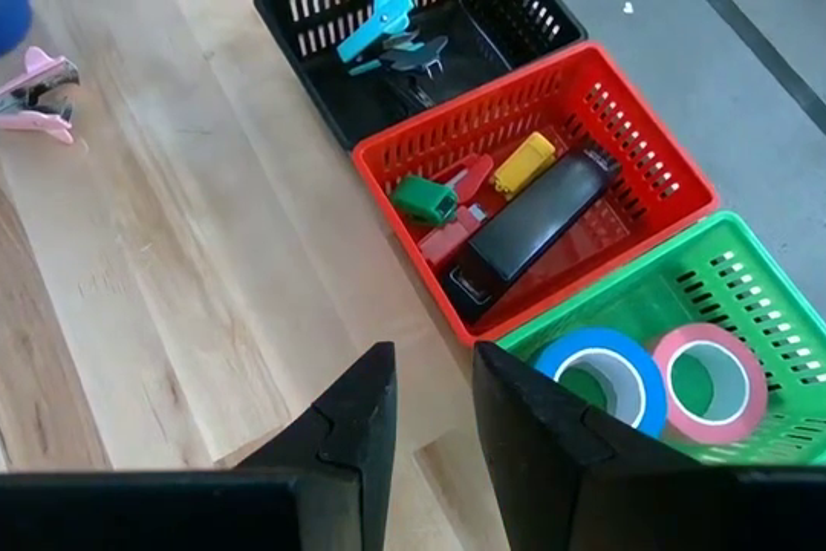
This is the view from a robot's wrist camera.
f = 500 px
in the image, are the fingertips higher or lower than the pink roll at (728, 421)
Higher.
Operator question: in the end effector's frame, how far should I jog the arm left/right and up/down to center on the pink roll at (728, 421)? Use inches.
Right by 5.9 inches, down by 3.7 inches.
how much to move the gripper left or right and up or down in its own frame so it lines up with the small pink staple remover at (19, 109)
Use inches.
Left by 9.1 inches, up by 1.8 inches.
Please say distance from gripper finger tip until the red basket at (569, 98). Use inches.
9.4 inches.
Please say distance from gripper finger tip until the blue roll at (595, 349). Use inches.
5.4 inches.
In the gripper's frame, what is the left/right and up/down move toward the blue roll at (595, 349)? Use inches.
Right by 3.1 inches, down by 2.1 inches.
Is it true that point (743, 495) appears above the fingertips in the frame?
No.
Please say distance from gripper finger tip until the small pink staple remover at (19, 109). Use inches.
12.4 inches.
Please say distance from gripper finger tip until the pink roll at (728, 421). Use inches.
8.0 inches.
